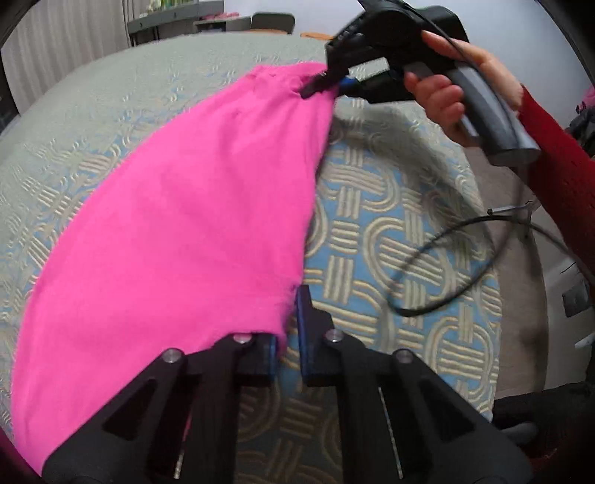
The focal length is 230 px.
**Question:** What is the distance between the camera and point (386, 98)? Tell me briefly.
**Answer:** That's 181 millimetres.

**Question:** Tell me which of point (428, 259) and point (321, 336) is more distant from the lens. Tell me briefly.
**Answer:** That's point (428, 259).

**Question:** If I'm looking through this camera, how far away is point (146, 265)? Tell me briefly.
**Answer:** Approximately 128 millimetres.

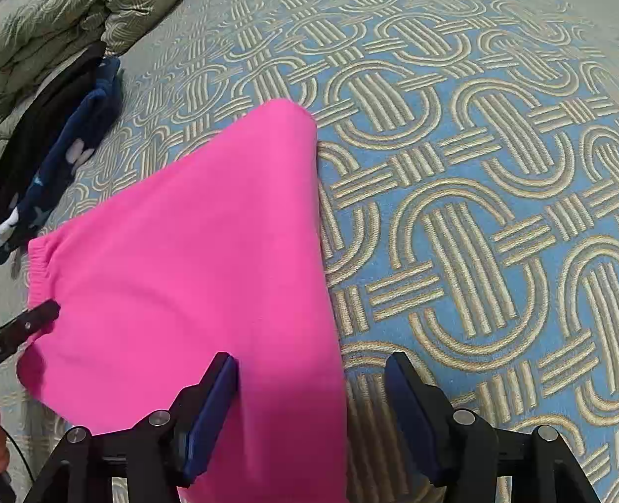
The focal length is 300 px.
**Question:** What is the distance between the camera and point (199, 320)? Tell me briefly.
**Answer:** That's 138 millimetres.

**Question:** Tell me which of point (173, 440) and point (305, 66) is more distant from the lens. Tell me briefly.
**Answer:** That's point (305, 66).

**Question:** If I'm looking through this camera, how far away is point (549, 305)? Tell me briefly.
**Answer:** Approximately 102 millimetres.

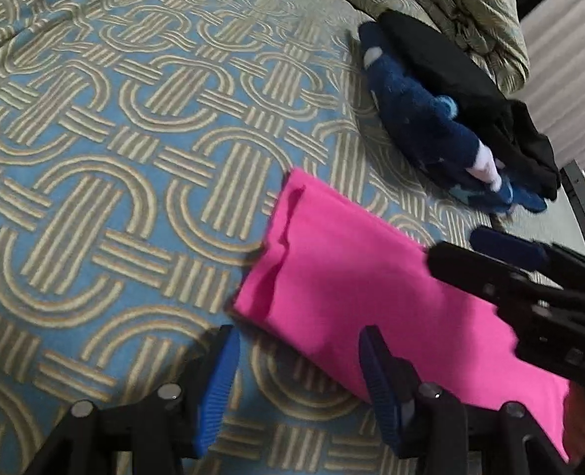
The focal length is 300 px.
**Question:** What is the distance between the camera and the bedspread at (89, 168)? Tell me briefly.
**Answer:** That's 120 millimetres.

**Question:** Tell me which of point (536, 174) and point (118, 232) is more distant from the lens. Tell me briefly.
**Answer:** That's point (536, 174).

**Question:** If I'm looking through this camera, how far away is point (276, 250)? Tell me briefly.
**Answer:** Approximately 142 millimetres.

